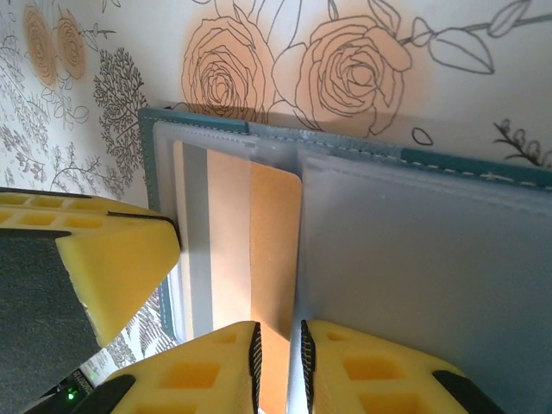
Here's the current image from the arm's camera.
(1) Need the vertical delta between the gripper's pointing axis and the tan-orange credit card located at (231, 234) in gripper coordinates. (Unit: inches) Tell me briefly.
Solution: You need 0.8 inches up.
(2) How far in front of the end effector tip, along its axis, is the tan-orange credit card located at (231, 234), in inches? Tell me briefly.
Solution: Looks like 0.8 inches.
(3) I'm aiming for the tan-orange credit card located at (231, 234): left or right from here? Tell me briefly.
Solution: Hmm, left.
